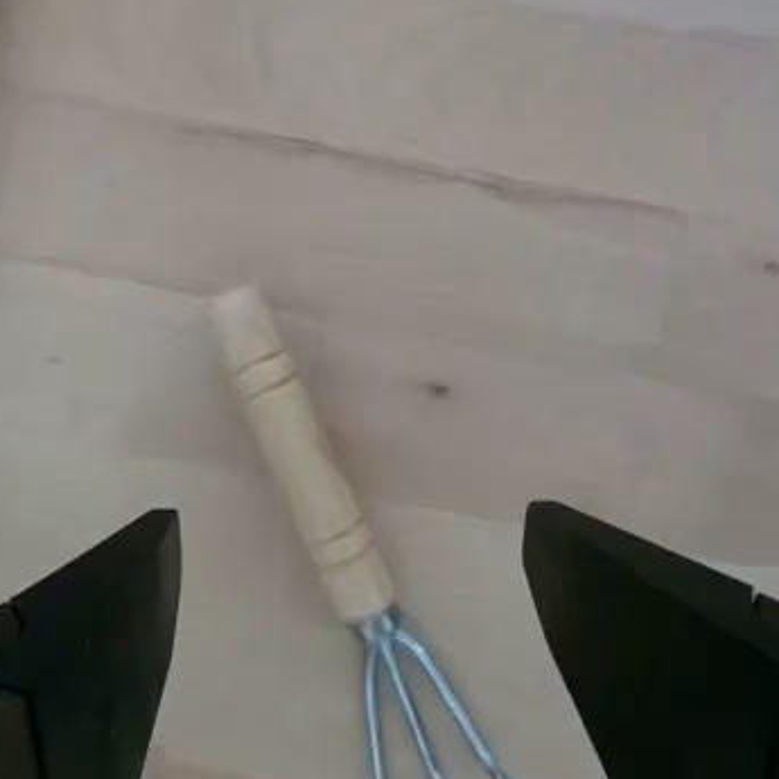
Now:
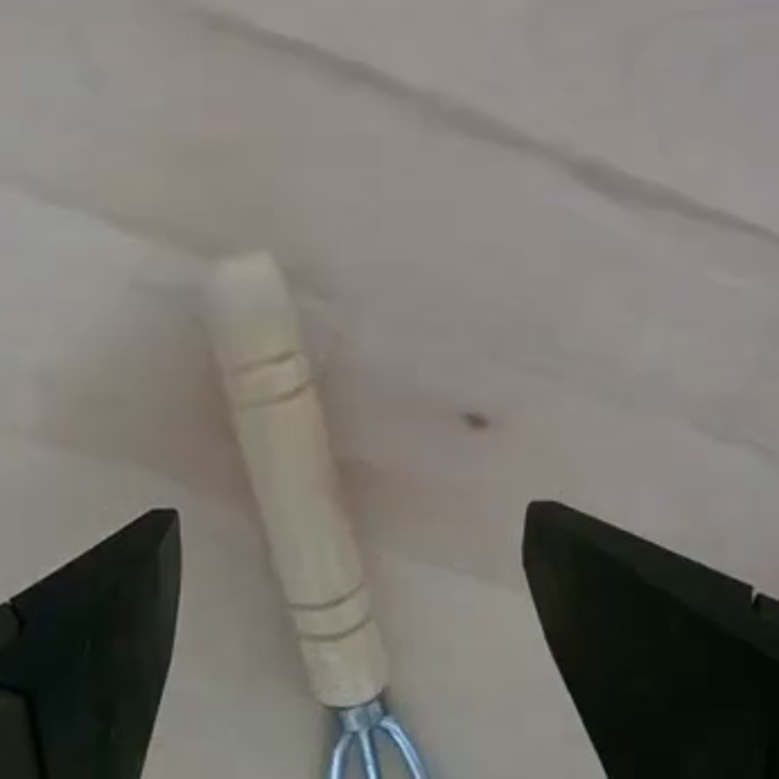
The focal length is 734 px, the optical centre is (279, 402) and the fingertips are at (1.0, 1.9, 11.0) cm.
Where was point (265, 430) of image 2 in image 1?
[267, 414]
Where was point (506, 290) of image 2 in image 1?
[444, 284]
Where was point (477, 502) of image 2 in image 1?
[451, 452]
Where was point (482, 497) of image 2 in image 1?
[454, 448]
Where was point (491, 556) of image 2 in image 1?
[470, 494]
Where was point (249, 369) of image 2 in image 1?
[246, 369]
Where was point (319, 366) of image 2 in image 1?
[306, 361]
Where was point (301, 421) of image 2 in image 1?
[292, 402]
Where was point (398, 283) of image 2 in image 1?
[358, 290]
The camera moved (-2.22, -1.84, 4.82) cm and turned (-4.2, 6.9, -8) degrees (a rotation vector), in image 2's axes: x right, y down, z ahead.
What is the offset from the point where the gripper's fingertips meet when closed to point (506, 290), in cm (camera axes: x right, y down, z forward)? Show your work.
Match in image 1: (444, 284)
Lens distortion: small
Without the rotation = (444, 284) rotated by (4.2, -6.9, 8) degrees = (373, 249)
Parallax in x = 373 - 506 = -133 px
Pixels from centre = 373 - 279 = 94 px
Depth = (focal length * move right - pixels from centre * move ahead) / parallax = (734 * (-2.22) - 94 * 4.82) / (-133) = (-1629.48 - 453.08) / (-133) = -2082.56 / (-133) = 15.7 cm
Right of the camera = (x - centre x) * depth / focal length = (506 - 279) * 15.7 / 734 = 4.9 cm
Down from the camera = (y - centre y) * depth / focal length = (290 - 402) * 15.7 / 734 = -2.4 cm
From the fingertips = (right, down, depth) - fingertips = (4.9, -2.4, 15.7) - (1.0, 1.9, 11.0) = (3.9, -4.3, 4.7) cm
Would the fingertips close on that exact spot? no
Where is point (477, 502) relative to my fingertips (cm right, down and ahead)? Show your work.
Match in image 1: (451, 452)
Lens distortion: small
Without the rotation = (451, 452) rotated by (4.2, -6.9, 8) degrees = (355, 415)
Parallax in x = 355 - 477 = -122 px
Pixels from centre = 355 - 279 = 76 px
Depth = (focal length * move right - pixels from centre * move ahead) / parallax = (734 * (-2.22) - 76 * 4.82) / (-122) = (-1629.48 - 366.32) / (-122) = -1995.8 / (-122) = 16.4 cm
Right of the camera = (x - centre x) * depth / focal length = (477 - 279) * 16.4 / 734 = 4.4 cm
Down from the camera = (y - centre y) * depth / focal length = (502 - 402) * 16.4 / 734 = 2.2 cm
From the fingertips = (right, down, depth) - fingertips = (4.4, 2.2, 16.4) - (1.0, 1.9, 11.0) = (3.4, 0.3, 5.4) cm
Would the fingertips close on that exact spot? no
